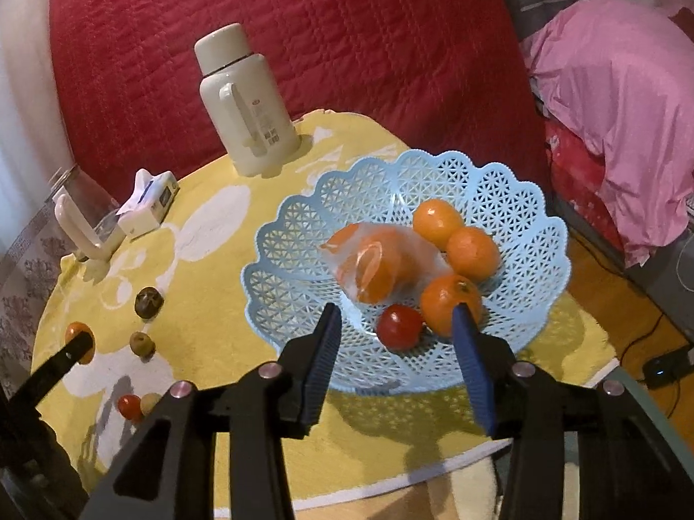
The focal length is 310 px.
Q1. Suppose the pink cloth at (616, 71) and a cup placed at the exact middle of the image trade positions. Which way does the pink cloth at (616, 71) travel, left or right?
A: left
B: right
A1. A: left

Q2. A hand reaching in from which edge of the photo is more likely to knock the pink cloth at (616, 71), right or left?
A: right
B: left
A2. A: right

